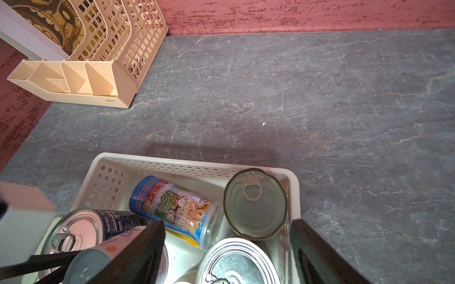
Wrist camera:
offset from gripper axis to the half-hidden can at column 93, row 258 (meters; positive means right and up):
(-0.121, -0.069)
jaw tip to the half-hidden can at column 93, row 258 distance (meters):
0.141
